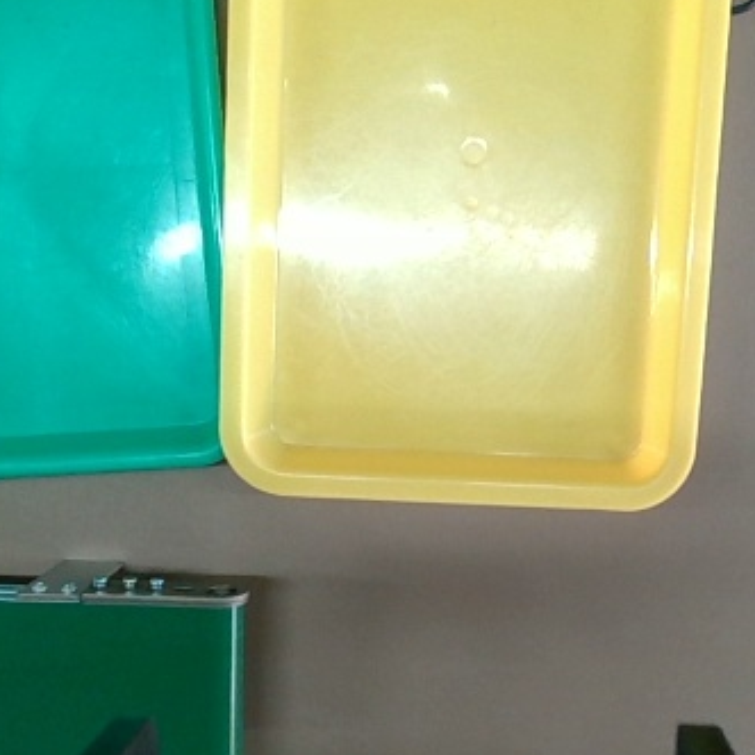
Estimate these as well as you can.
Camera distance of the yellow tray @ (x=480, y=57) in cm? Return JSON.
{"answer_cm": 49}

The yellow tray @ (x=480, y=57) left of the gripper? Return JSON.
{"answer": false}

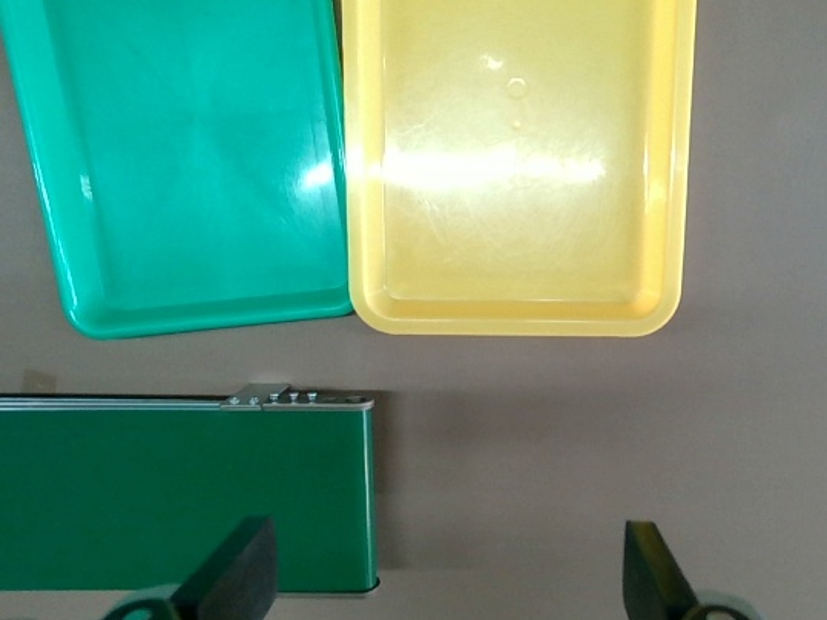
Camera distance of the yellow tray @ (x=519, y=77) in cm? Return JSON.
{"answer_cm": 47}

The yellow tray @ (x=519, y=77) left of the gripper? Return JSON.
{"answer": false}

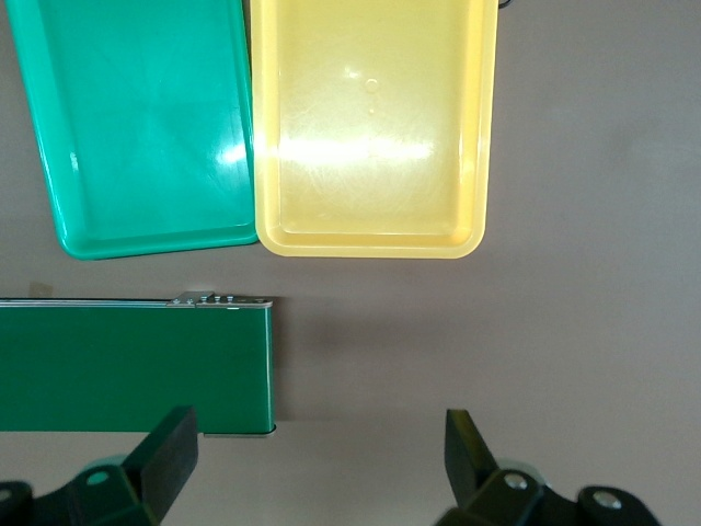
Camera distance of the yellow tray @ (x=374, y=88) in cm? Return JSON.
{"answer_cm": 49}

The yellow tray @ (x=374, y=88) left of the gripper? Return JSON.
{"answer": false}

